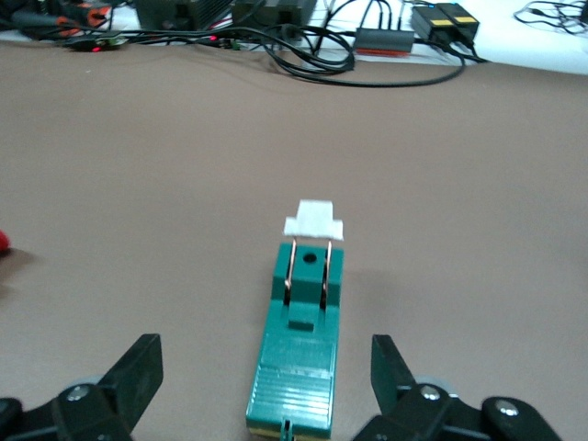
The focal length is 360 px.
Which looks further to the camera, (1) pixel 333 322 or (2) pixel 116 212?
(2) pixel 116 212

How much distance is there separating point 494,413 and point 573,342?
18.3 centimetres

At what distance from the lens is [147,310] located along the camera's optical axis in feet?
0.80

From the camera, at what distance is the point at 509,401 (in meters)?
0.10

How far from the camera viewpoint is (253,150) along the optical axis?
1.234 ft

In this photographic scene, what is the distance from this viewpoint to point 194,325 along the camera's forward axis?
0.24 m

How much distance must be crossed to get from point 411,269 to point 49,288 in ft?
0.88

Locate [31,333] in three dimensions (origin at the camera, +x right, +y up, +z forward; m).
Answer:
(-0.175, -0.072, 0.233)

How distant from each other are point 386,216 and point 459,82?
29.8 centimetres

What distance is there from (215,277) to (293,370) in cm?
10.4

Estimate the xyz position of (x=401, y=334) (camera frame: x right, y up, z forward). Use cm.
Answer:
(6.8, -7.2, 23.2)

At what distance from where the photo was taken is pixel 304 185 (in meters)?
0.34

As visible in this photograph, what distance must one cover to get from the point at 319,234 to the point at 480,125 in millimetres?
296

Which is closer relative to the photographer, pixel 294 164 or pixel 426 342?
pixel 426 342

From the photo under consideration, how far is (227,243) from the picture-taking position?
28.7cm

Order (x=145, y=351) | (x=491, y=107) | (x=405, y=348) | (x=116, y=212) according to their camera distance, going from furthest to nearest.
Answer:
(x=491, y=107)
(x=116, y=212)
(x=405, y=348)
(x=145, y=351)

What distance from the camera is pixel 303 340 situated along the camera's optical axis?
198 millimetres

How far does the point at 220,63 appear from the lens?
53.0 cm

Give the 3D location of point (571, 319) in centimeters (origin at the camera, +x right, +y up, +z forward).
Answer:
(18.6, -6.4, 23.8)

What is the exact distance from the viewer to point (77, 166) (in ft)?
1.18

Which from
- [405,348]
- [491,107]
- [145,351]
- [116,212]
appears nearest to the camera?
[145,351]

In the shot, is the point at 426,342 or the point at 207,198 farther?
the point at 207,198

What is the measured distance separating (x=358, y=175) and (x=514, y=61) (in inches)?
15.38
